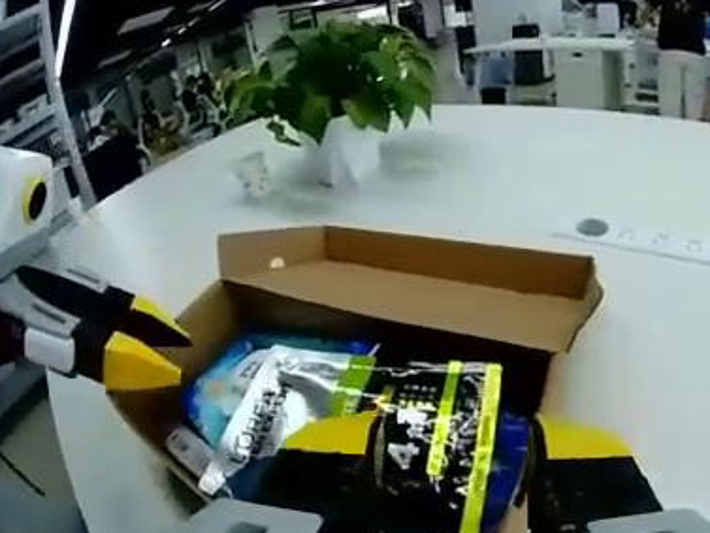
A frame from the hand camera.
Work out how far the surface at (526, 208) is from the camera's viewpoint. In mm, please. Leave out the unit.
489
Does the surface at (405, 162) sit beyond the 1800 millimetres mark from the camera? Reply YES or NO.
NO.
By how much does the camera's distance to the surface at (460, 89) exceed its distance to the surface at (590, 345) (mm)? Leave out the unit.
3990
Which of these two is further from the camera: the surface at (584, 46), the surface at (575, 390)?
surface at (584, 46)
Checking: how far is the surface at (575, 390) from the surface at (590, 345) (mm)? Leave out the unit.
50
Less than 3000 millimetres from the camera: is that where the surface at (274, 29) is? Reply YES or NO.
NO.
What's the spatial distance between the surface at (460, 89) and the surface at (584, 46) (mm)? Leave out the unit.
2144
